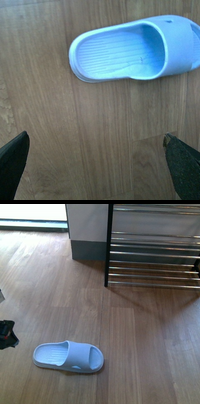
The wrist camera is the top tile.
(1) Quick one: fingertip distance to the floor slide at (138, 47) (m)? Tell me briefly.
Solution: Looks like 0.229m.
